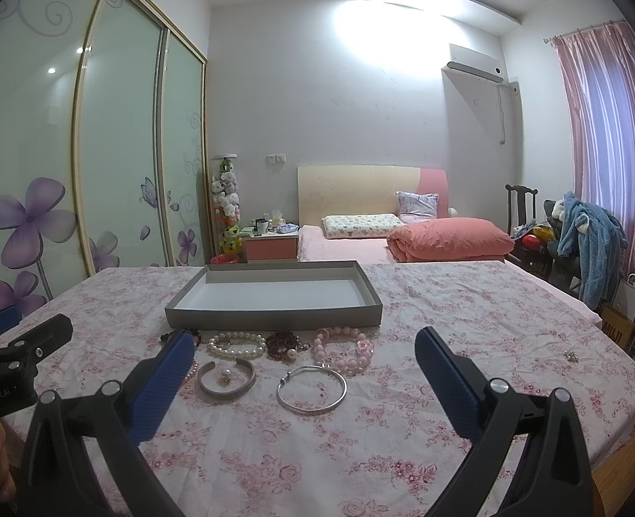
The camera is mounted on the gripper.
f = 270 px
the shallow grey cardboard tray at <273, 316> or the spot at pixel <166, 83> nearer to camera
shallow grey cardboard tray at <273, 316>
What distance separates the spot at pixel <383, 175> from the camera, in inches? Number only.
91.8
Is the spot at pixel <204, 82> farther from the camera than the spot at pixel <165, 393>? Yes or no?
Yes
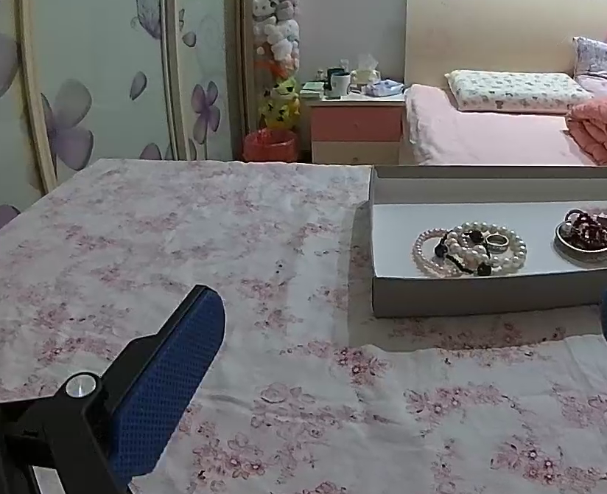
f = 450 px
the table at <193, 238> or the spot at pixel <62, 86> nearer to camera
table at <193, 238>
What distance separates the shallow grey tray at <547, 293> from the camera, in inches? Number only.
11.2
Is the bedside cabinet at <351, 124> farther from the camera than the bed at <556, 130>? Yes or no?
Yes
